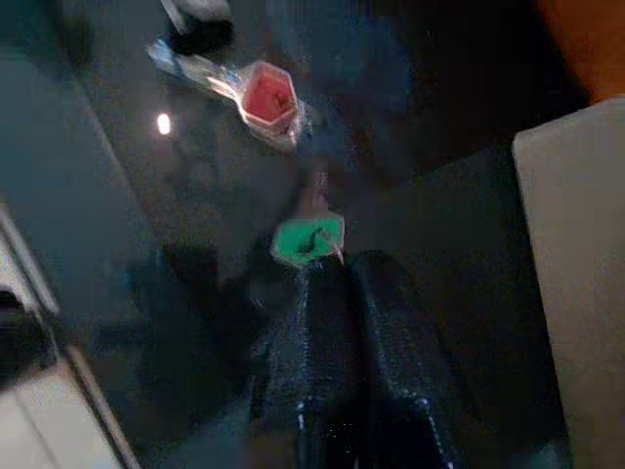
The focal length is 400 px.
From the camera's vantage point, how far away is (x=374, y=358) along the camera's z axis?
61 mm

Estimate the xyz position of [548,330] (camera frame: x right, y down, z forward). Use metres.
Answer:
(0.102, 0.044, 0.169)

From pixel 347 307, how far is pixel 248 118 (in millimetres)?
85

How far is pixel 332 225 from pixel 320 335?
2.08 inches

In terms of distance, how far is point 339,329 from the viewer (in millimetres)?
66

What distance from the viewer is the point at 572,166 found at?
14.6 centimetres

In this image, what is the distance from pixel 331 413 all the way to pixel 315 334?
0.01 metres

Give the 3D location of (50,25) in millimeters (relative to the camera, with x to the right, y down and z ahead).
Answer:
(-83, -65, 125)

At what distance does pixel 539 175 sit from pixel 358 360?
5.26 inches

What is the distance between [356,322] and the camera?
70 mm

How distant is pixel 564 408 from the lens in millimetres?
173

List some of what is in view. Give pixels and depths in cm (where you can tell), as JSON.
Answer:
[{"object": "green tag", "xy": [308, 239], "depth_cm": 11.0}, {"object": "red tag", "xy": [268, 95]}]

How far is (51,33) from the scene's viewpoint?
0.409ft

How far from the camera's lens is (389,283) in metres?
0.08

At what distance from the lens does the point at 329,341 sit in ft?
0.21
